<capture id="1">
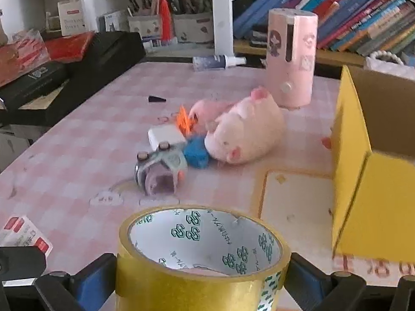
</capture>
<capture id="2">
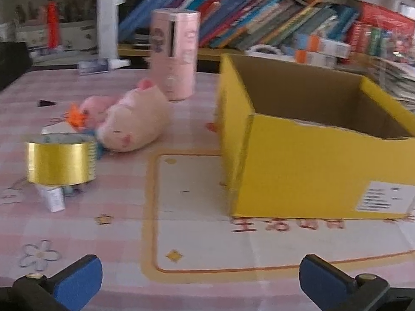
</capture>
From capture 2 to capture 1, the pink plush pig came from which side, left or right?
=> left
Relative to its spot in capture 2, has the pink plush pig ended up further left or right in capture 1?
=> right
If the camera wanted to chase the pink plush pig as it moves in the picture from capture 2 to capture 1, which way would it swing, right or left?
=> right
